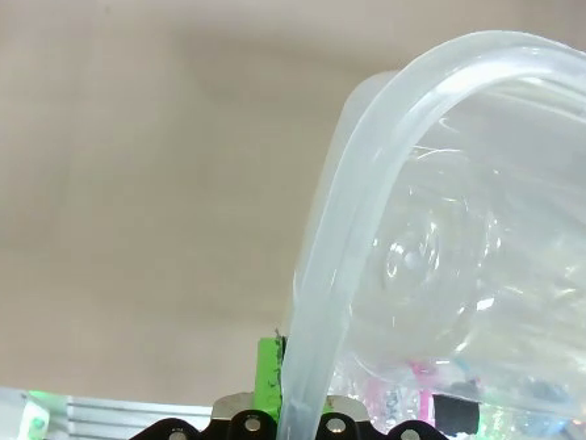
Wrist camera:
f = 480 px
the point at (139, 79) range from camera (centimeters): 32
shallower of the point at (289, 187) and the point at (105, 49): point at (105, 49)
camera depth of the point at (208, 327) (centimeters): 40
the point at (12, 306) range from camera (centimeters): 35
